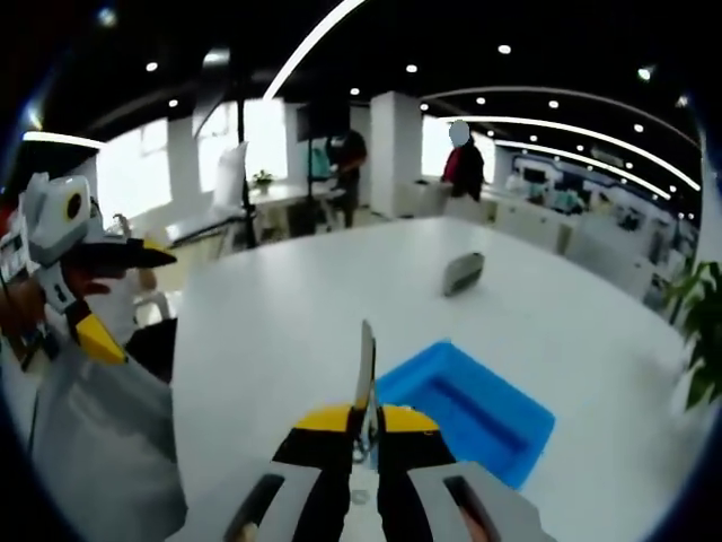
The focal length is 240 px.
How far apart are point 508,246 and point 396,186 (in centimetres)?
339.7

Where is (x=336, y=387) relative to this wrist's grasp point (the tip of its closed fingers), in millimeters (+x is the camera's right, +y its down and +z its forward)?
(-37, 61, 149)

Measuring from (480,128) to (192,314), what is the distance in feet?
21.492

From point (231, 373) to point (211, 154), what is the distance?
3898 mm

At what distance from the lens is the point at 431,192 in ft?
5.510

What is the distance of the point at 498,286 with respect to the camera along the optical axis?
500mm

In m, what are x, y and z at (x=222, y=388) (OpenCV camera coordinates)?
(-0.186, 0.134, 0.256)

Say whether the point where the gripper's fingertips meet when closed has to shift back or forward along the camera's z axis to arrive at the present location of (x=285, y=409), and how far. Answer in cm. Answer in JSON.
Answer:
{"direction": "forward", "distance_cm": 11.6}

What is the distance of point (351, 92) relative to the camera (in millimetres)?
3170

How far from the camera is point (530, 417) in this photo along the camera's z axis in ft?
0.575

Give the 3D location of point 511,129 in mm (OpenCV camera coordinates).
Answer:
(3527, -3780, 3970)

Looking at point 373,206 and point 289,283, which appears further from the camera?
point 373,206

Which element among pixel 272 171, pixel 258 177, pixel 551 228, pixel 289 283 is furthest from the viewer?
pixel 272 171

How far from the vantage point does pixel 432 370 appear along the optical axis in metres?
0.273

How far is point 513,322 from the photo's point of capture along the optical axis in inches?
14.92

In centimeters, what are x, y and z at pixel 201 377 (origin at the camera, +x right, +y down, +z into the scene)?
(-23.0, 12.8, 26.5)

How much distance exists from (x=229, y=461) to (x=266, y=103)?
442.2 centimetres

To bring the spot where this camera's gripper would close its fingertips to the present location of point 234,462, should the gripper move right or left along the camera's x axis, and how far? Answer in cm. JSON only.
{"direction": "left", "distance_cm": 13.8}

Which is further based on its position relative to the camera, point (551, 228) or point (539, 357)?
point (551, 228)

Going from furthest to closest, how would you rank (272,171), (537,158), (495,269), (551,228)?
1. (537,158)
2. (272,171)
3. (551,228)
4. (495,269)

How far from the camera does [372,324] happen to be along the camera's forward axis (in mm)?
387

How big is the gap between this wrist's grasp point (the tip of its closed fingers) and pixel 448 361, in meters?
0.171

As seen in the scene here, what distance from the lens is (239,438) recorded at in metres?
0.198

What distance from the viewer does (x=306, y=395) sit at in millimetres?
262

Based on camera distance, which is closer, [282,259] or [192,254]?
[282,259]

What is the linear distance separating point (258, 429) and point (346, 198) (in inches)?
99.32

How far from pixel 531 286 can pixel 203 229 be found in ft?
3.049
